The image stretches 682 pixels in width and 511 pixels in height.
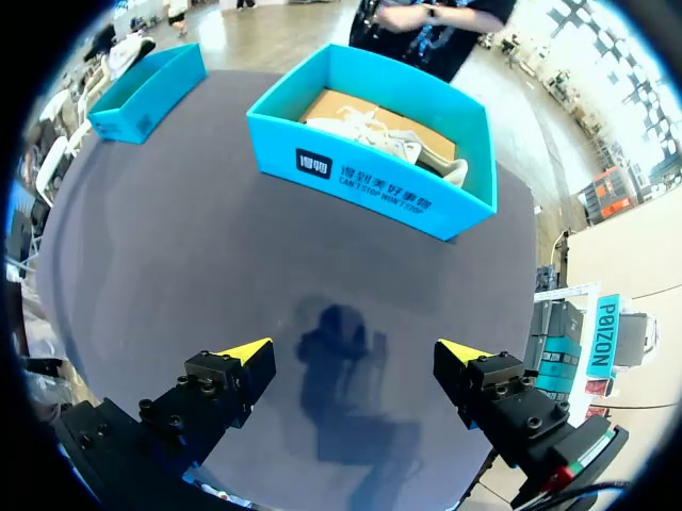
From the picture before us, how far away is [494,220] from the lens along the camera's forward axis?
0.45 m

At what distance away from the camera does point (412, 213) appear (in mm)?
347

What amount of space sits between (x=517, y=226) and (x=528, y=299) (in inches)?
7.42

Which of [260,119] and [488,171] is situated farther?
[488,171]

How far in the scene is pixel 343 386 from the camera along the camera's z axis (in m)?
0.31

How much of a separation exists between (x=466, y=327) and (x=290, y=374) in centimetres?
31.9

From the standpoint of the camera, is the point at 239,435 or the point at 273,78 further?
the point at 273,78

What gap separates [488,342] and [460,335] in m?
0.08

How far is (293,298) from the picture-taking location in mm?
326

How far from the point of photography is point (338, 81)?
398mm

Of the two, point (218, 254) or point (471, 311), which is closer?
point (218, 254)

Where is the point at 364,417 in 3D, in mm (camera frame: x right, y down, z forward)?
(14, 257, 304)

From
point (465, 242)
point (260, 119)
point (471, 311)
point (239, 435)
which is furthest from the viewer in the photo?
point (465, 242)

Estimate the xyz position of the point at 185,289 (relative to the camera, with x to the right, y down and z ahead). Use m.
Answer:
(-0.280, 0.045, 0.290)

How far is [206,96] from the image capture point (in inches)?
14.64

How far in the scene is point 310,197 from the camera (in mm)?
366

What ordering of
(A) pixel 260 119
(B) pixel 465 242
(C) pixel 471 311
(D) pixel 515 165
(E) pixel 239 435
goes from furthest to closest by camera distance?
(D) pixel 515 165 → (B) pixel 465 242 → (C) pixel 471 311 → (E) pixel 239 435 → (A) pixel 260 119

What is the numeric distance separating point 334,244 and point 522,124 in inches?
140.59

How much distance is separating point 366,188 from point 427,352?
0.945 feet

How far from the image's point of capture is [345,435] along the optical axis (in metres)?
0.29

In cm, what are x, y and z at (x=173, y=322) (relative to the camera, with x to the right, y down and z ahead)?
(-30.5, 10.1, 27.2)

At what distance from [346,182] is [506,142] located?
257.6 centimetres

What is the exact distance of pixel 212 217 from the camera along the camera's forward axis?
323mm
